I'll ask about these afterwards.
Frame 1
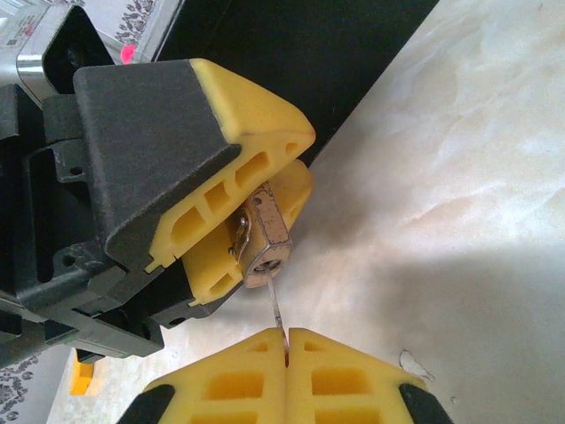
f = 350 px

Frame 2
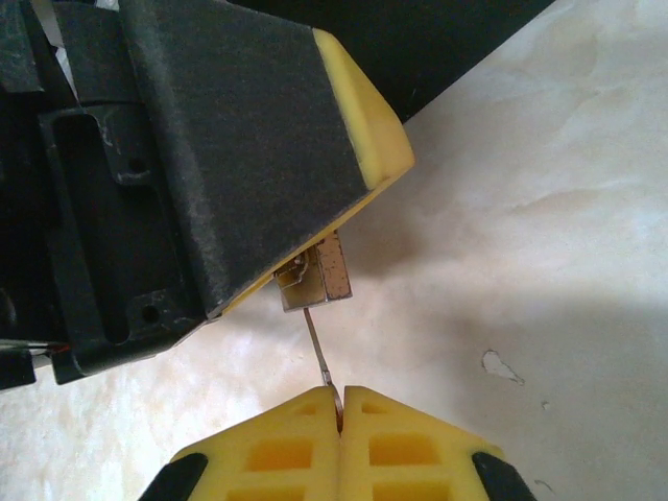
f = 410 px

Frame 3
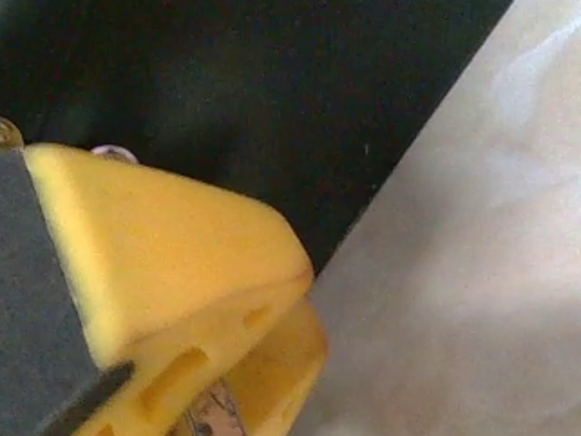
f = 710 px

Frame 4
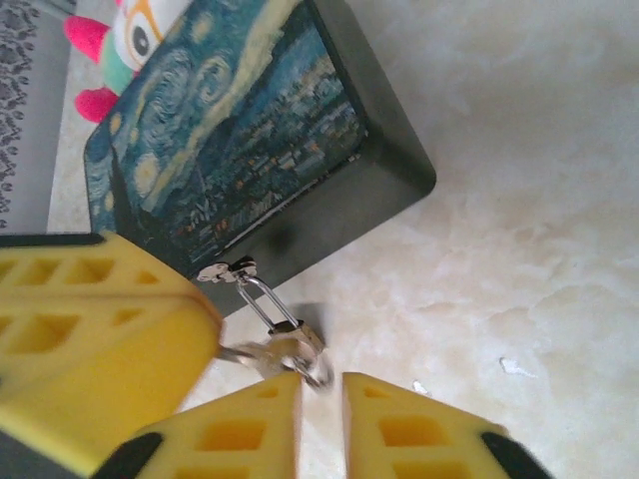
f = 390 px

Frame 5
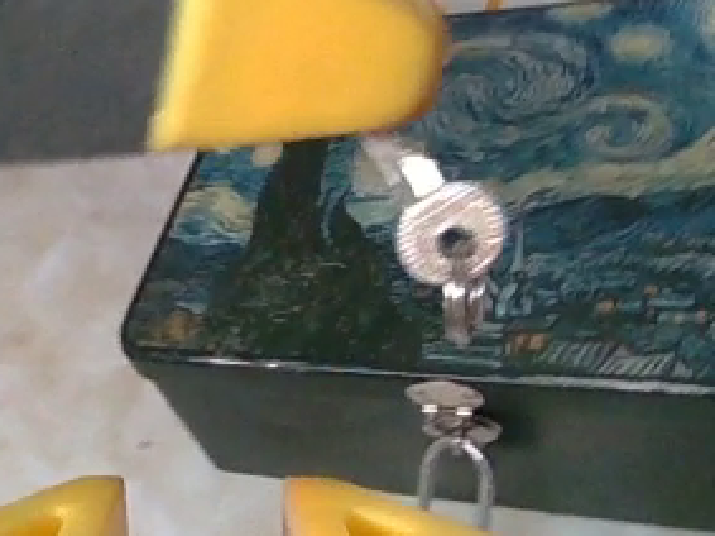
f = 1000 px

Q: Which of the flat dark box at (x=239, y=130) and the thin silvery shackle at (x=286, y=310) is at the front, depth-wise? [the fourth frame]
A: The flat dark box
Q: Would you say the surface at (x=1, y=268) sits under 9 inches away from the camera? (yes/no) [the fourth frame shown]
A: Yes
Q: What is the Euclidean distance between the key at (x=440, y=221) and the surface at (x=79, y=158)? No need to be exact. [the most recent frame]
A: 2 inches
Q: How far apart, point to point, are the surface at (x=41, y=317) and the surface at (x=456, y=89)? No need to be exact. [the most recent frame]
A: 10 inches
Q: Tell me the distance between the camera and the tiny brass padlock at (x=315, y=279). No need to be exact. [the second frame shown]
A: 4 inches
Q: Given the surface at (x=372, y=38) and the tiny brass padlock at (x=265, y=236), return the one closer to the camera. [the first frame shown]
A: The tiny brass padlock at (x=265, y=236)
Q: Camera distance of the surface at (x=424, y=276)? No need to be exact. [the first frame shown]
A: 4 inches
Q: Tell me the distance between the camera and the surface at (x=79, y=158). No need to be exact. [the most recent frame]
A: 5 inches
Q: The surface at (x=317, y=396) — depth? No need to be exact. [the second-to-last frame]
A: 10 inches
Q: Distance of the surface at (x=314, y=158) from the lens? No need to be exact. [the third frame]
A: 6 inches
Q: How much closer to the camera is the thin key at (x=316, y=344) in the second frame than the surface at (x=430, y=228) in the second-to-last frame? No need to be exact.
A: 3 inches
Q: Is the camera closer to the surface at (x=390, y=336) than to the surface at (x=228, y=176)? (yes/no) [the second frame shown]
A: No
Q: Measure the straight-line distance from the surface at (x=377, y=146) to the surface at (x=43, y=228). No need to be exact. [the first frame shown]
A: 5 inches
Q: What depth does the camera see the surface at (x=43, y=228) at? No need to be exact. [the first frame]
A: 3 inches
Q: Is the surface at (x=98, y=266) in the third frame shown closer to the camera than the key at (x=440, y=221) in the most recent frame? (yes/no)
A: Yes
